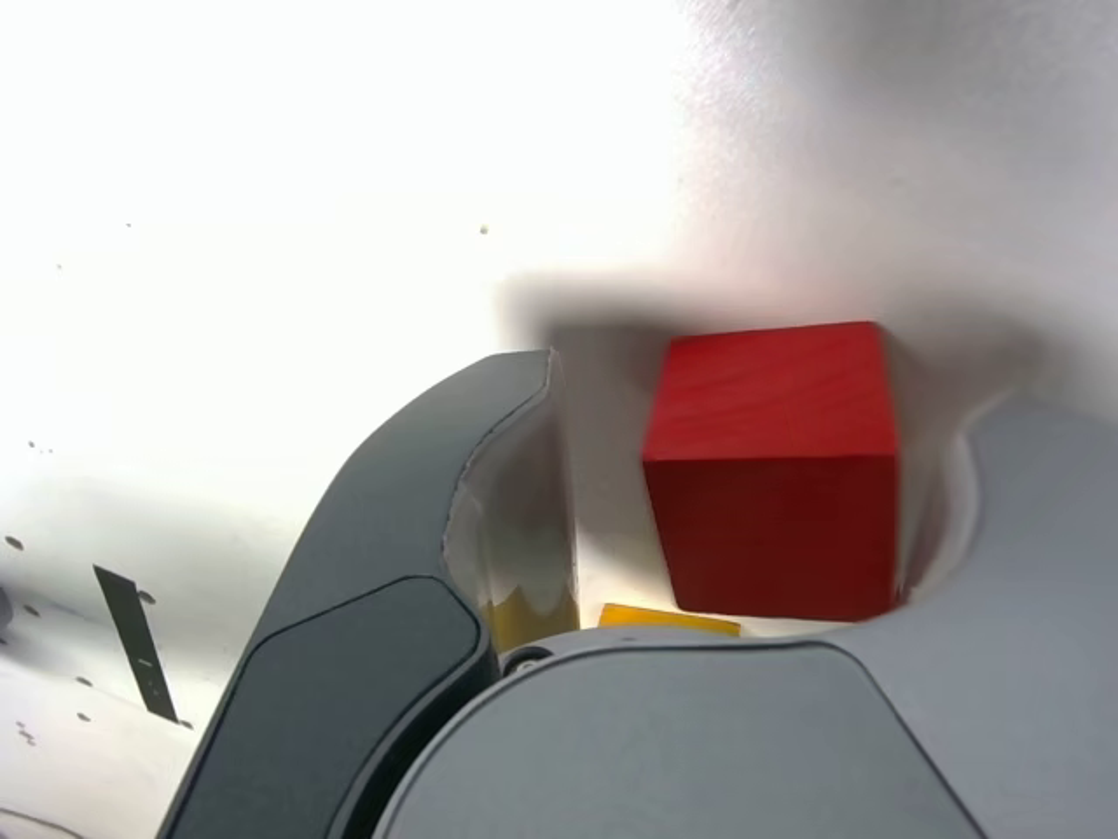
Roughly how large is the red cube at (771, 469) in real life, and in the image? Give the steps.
Physical span ≈ 5.5 cm
Endpoints: (762, 331), (782, 618)
Apparent span = √((782 − 762)² + (618 − 331)²) = 288 px
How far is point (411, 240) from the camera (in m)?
0.148
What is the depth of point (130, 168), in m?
0.157
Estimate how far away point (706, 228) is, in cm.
12.8
